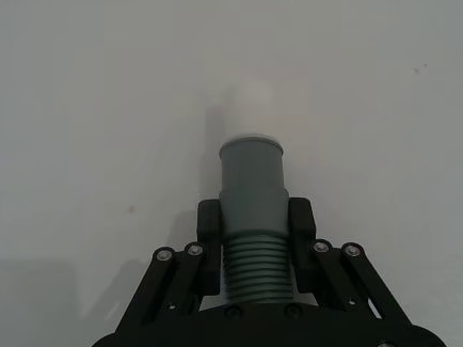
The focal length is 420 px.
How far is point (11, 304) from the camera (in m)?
0.17
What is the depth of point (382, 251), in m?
0.16
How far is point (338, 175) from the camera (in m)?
0.18
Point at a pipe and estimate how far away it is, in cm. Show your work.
Pixel: (253, 253)
Edges: (222, 221), (287, 218)
Size in the image = sqrt((287 - 222)^2 + (221 - 218)^2) = 65 px
Real size ≈ 2.4 cm
Distance from the camera = focal length * real size / size in the image = 420 * 2.4 / 65 = 15.5 cm
